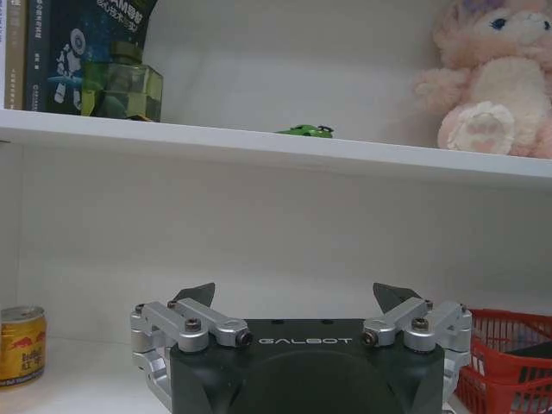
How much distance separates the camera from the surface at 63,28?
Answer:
15.6 inches
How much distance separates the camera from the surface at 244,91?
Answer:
22.2 inches
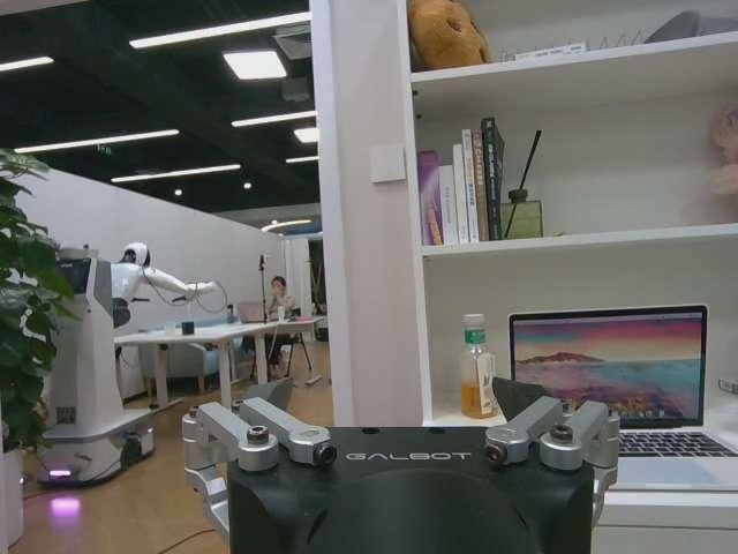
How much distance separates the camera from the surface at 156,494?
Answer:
92.8 inches
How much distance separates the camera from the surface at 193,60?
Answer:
208.0 inches
